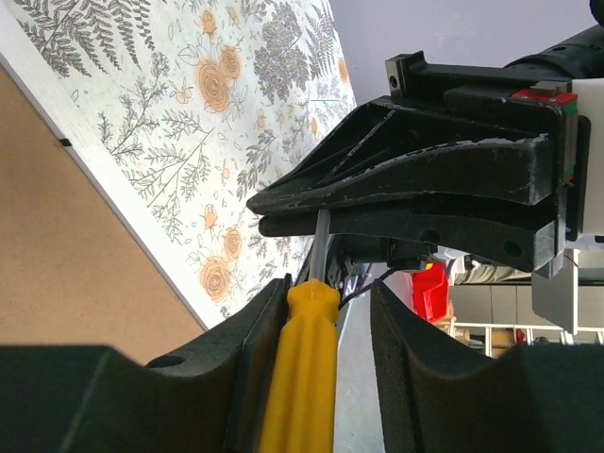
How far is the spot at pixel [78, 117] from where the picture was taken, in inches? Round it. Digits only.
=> 9
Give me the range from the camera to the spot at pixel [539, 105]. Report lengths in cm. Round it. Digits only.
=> 12
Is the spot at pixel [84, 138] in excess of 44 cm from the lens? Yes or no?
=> No
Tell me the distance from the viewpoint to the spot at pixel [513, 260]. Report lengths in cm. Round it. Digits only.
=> 14
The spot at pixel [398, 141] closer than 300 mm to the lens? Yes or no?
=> Yes
